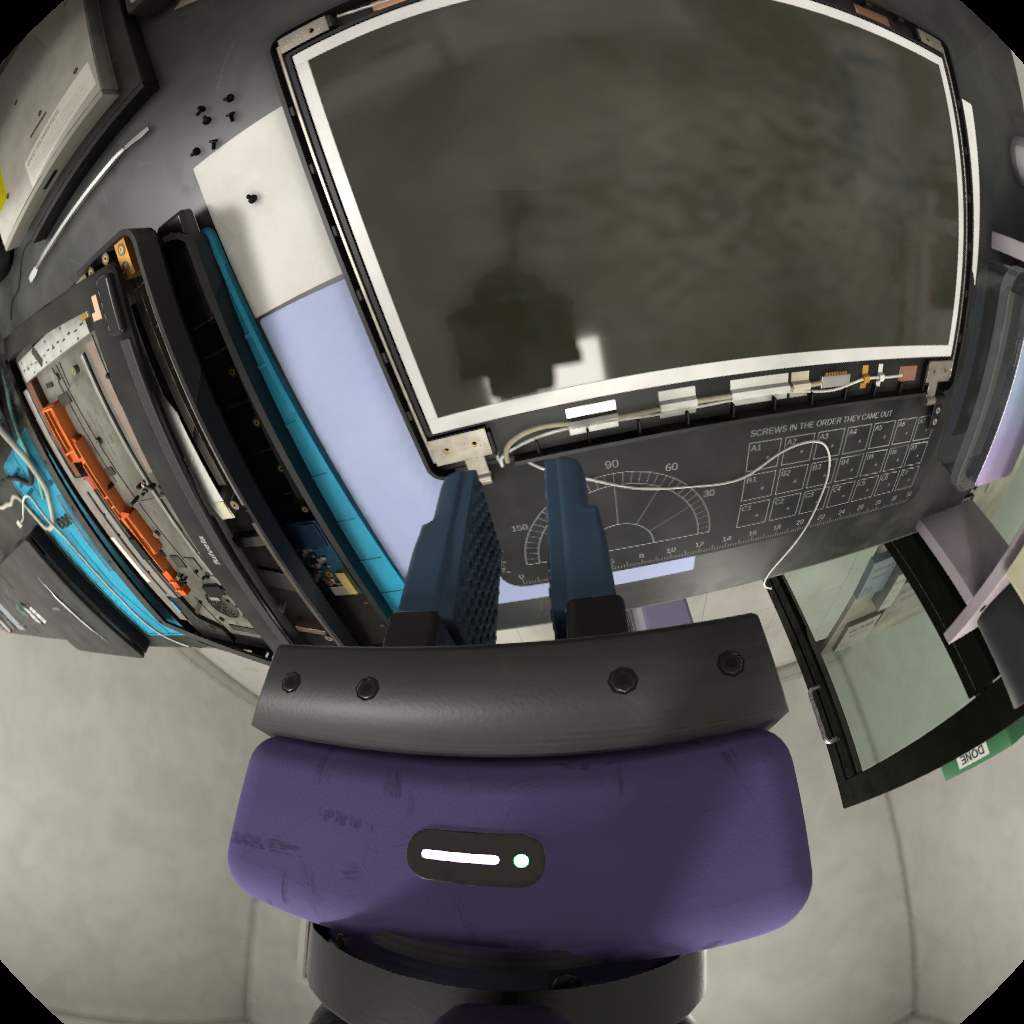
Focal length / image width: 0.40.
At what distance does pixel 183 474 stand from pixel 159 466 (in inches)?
0.90

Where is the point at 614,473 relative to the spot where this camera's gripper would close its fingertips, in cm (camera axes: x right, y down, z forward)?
(5.2, -2.0, 8.1)

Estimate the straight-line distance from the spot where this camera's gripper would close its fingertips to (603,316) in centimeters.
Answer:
8.8

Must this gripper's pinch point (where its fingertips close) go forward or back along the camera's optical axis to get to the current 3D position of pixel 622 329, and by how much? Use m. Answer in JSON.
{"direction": "forward", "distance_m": 0.023}

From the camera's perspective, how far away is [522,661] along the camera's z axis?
0.210 ft

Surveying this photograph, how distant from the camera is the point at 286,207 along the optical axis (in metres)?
0.12

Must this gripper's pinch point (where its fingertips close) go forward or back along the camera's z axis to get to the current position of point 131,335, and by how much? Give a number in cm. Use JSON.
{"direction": "back", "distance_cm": 2.3}

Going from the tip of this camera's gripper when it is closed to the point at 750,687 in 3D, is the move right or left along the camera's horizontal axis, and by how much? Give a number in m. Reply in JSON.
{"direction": "right", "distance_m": 0.034}

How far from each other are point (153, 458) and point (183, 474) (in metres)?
0.03

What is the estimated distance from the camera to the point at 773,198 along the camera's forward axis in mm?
109

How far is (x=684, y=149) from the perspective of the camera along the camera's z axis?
0.335 ft

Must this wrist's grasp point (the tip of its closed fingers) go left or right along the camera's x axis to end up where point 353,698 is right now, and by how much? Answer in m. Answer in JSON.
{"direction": "left", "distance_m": 0.031}

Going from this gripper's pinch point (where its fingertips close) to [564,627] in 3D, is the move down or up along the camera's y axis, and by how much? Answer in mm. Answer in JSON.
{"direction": "down", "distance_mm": 24}

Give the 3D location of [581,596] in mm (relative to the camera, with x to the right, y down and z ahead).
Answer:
(14, 17, 79)

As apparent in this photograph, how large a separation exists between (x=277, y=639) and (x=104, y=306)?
25.3cm

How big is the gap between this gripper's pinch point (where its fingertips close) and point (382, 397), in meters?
0.10

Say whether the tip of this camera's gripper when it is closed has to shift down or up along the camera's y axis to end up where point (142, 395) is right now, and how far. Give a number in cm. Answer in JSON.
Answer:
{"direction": "up", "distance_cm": 5.2}

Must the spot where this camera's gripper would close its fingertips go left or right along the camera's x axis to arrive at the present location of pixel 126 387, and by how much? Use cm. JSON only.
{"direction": "left", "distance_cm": 18.4}

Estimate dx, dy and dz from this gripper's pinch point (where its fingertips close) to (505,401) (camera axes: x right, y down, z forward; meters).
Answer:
(-0.006, -0.048, 0.046)

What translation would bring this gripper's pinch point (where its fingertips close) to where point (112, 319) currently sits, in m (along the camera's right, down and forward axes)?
(-0.167, -0.079, -0.034)
